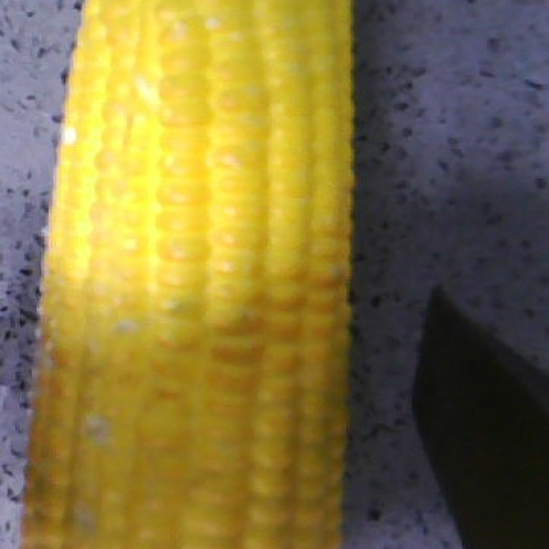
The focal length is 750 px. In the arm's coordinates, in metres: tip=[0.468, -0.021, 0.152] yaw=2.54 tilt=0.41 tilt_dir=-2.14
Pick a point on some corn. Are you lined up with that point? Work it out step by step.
Corn: pixel (189, 421)
Spot straight below the gripper: (196, 377)
Offset right in the image: about -0.001 m
Offset up in the image: about -0.003 m
Image right, in the arm's axes = (cos(yaw), sin(yaw)) = (cos(2.54), sin(2.54)) = (-0.824, 0.566)
Image up, in the arm's axes = (-sin(yaw), cos(yaw)) = (-0.566, -0.824)
Move = offset right * image right + offset up * image up = -0.001 * (-0.824, 0.566) + (-0.003) * (-0.566, -0.824) = (0.003, 0.002) m
New position = tip + move = (0.468, -0.021) + (0.003, 0.002) = (0.471, -0.019) m
Distance to move = sqrt(0.003^2 + 0.002^2) = 0.004 m
Lined up (within 0.02 m)? 0.004 < 0.02, so yes
